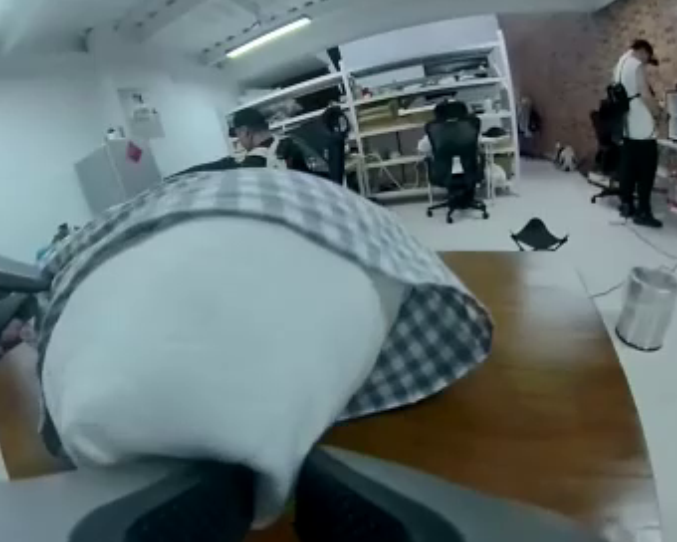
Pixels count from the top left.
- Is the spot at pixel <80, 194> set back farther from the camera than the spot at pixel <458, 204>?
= nope
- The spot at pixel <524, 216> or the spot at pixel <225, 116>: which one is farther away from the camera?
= spot at pixel <225, 116>
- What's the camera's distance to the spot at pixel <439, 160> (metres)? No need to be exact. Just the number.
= 2.6
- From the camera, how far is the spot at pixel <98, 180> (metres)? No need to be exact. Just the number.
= 1.9
